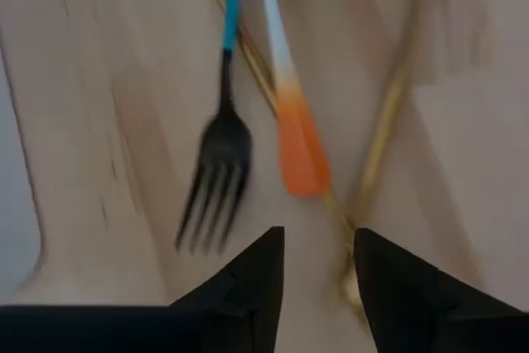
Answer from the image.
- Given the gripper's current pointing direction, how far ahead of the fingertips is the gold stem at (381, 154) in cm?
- around 5.1cm
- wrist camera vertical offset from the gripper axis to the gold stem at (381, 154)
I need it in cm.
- up by 1.8cm
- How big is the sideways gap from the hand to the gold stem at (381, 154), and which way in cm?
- right by 2.9cm
